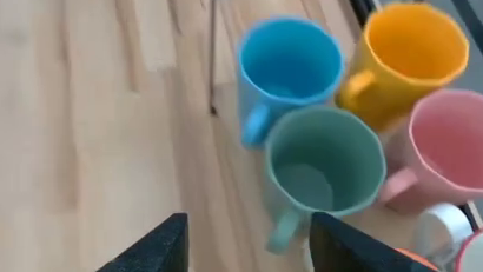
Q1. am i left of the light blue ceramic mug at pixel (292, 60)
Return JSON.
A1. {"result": true}

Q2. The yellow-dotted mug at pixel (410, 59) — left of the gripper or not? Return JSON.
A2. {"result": false}

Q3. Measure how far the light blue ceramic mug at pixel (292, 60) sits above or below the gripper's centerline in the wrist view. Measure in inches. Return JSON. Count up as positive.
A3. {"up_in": 0.8}

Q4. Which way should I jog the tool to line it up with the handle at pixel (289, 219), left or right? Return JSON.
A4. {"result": "right"}

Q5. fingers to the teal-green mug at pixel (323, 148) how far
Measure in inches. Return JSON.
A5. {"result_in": 9.1}

